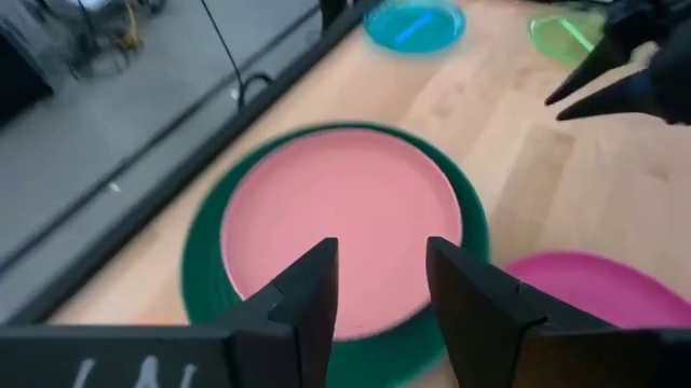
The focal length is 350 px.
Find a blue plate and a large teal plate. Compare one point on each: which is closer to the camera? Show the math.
Blue plate: at (416, 27), depth ≈ 55.3 cm
Large teal plate: at (380, 361), depth ≈ 24.7 cm
Compare the depths: 24.7 < 55.3
Closer: large teal plate
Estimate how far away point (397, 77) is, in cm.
48.4
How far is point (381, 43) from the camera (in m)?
0.520
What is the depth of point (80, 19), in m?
2.353
